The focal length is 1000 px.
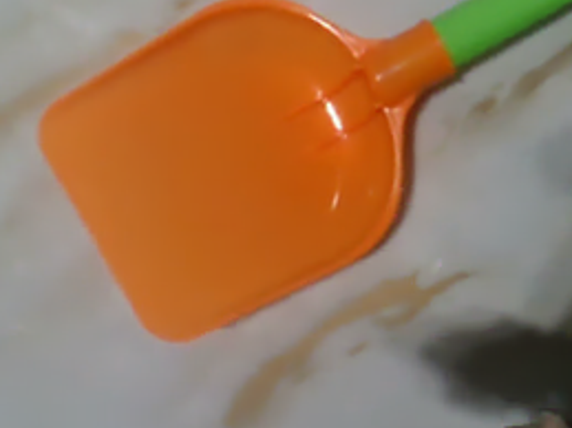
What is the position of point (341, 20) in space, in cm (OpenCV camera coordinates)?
(2.1, -7.3, 37.6)

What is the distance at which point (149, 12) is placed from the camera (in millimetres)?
384

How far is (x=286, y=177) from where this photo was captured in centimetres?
36.6

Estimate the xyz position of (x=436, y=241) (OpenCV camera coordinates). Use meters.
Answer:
(0.057, 0.010, 0.377)

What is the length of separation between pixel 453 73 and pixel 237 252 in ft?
0.34

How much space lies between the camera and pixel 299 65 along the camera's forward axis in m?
0.36

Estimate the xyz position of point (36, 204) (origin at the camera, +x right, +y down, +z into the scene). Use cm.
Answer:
(-9.4, -0.4, 39.2)

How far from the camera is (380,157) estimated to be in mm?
360

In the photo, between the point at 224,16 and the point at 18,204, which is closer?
the point at 224,16

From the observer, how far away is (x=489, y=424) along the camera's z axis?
1.240 ft

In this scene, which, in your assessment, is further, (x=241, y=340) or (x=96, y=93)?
(x=241, y=340)

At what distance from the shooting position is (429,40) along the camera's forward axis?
1.111 ft

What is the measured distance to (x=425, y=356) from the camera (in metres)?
0.38

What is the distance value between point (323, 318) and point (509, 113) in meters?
0.10

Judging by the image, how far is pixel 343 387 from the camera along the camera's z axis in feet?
1.26

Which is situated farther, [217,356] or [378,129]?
[217,356]

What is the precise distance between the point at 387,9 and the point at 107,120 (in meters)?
0.11

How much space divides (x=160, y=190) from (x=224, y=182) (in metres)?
0.02

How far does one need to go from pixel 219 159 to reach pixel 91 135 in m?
0.04

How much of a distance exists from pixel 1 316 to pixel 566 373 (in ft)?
0.71

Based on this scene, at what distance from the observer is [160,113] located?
359 millimetres
